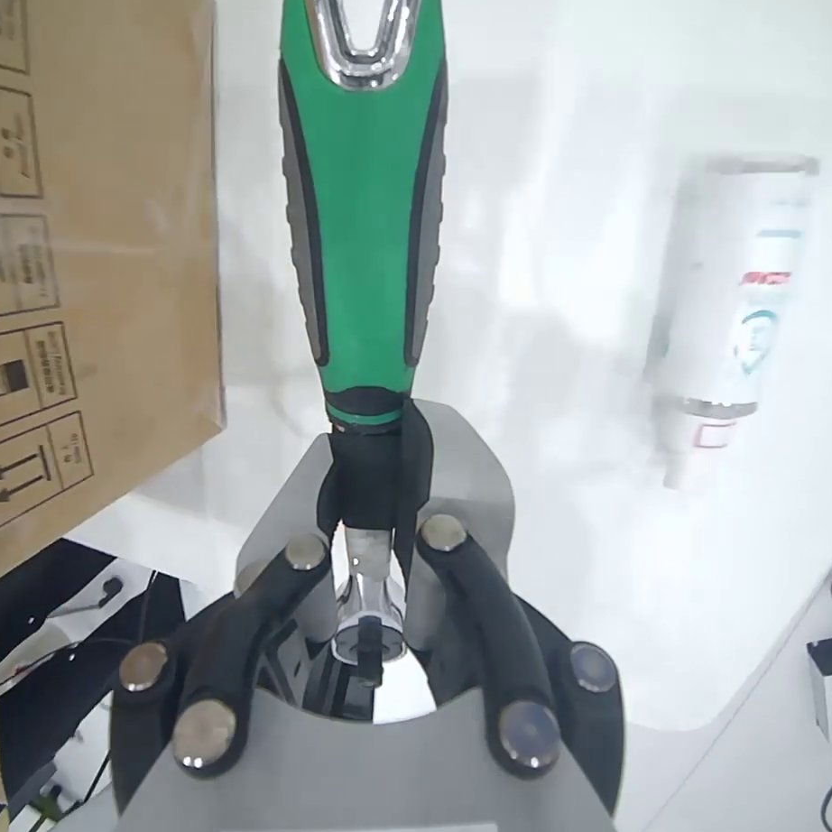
- How long would the white bottle be if I held it up to a ruler? Answer in inches. Leave out the unit.
= 6.0
- What's the z-distance of the white bottle from the camera? Answer in inches. Leave out the unit.
= 6.5
